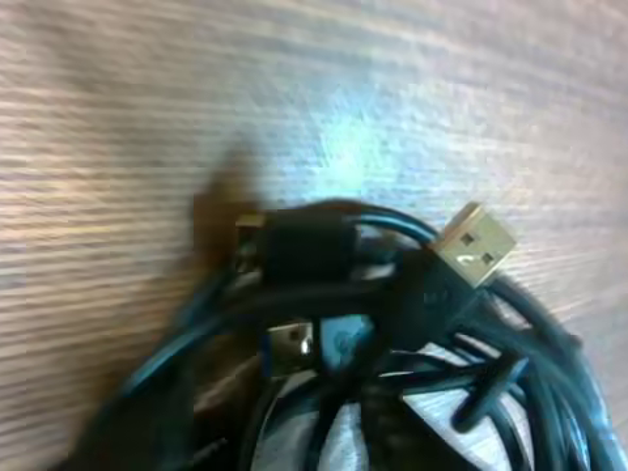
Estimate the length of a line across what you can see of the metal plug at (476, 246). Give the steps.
Physical span ≈ 1.2 cm
Opposite edges: (451, 221), (496, 266)
Span in pixels = √((496 - 451)² + (266 - 221)²) = 64 px
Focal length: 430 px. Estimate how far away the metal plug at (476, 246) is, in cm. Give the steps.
Depth = focal length × physical span / span in pixels = 430 × 1.2 / 64 = 8.1 cm
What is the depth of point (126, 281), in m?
0.089
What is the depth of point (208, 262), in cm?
9.8
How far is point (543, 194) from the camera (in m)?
0.173
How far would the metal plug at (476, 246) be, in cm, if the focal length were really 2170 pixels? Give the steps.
Depth = focal length × physical span / span in pixels = 2170 × 1.2 / 64 = 40.7 cm
